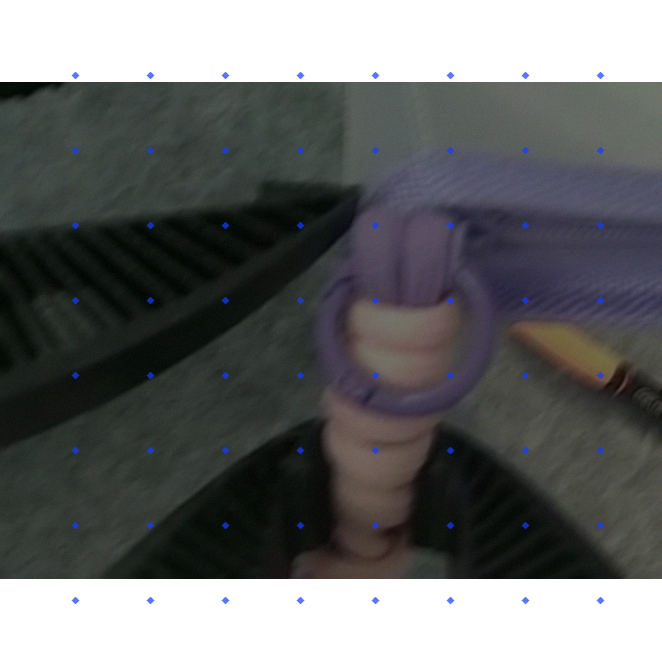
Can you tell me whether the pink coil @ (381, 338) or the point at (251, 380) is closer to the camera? The pink coil @ (381, 338)
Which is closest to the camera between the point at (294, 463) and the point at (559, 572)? The point at (559, 572)
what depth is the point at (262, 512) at 0.11 m
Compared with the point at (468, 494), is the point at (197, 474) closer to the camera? No
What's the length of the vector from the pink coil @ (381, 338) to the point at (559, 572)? 0.04 m
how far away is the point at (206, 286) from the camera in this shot 0.11 m
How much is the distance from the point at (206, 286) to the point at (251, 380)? 0.18 m
